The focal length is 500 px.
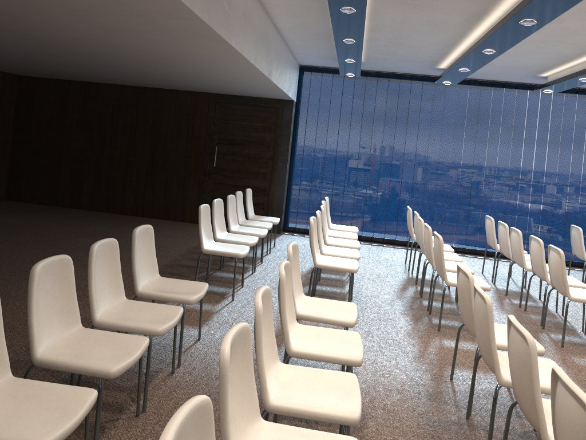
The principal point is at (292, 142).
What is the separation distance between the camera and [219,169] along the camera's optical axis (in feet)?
30.8

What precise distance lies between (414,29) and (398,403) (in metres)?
4.15

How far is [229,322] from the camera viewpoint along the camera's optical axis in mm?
4473

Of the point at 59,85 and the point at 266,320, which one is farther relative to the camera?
the point at 59,85

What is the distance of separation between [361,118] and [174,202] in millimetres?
3827

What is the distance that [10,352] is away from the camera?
347 cm

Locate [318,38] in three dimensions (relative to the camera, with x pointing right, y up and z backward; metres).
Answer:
(0.35, 1.45, -6.99)

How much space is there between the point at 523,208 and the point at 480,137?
1.46m

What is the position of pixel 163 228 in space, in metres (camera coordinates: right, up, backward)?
(-2.22, -1.47, -8.60)

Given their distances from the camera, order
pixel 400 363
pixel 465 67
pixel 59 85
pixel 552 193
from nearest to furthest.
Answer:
pixel 400 363, pixel 465 67, pixel 552 193, pixel 59 85

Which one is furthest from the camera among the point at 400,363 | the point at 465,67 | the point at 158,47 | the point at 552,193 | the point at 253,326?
the point at 552,193

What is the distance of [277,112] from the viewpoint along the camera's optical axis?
9245 mm

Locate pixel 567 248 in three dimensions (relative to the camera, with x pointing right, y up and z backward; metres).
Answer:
(4.80, -1.85, -8.78)

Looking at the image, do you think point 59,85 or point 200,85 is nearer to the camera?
point 200,85

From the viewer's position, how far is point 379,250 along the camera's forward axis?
8.61 m

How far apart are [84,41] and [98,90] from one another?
4.83m

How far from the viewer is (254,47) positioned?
5.42 metres

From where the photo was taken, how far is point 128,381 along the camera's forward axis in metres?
3.24

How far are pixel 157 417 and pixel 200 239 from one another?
2.39 meters

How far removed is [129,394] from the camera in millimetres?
3081

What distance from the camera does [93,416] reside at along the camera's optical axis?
9.20 ft

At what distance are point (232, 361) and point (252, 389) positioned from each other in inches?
9.1

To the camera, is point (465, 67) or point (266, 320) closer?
point (266, 320)
